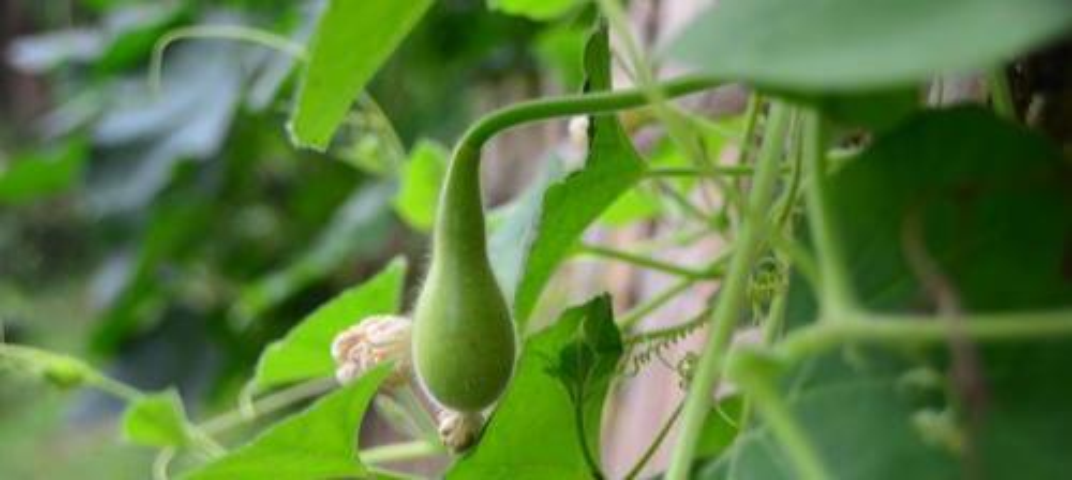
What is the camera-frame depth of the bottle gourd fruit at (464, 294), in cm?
38.8
